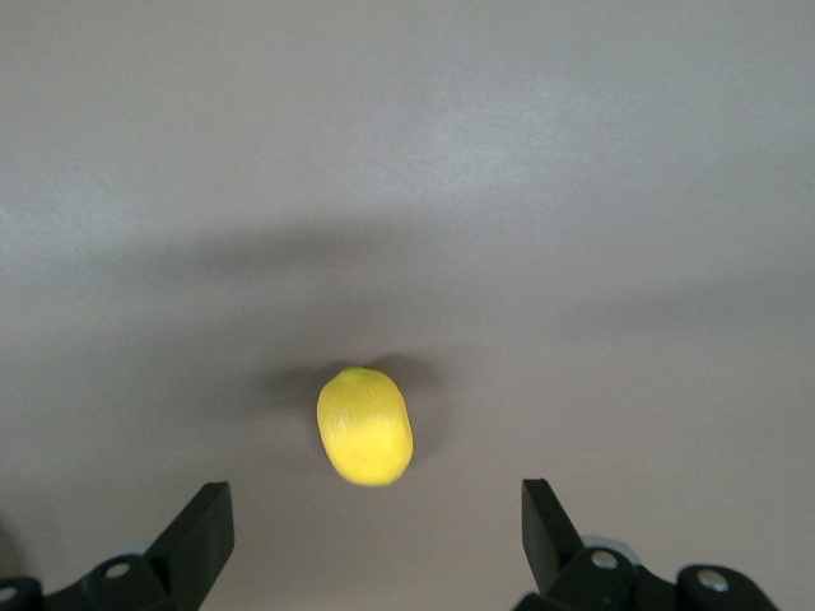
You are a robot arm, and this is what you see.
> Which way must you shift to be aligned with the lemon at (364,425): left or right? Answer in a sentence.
For alignment with the lemon at (364,425), the direction of travel is left.
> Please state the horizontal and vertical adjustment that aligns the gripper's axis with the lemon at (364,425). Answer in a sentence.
The sideways and vertical offset from the gripper's axis to the lemon at (364,425) is 0.017 m left and 0.031 m down.
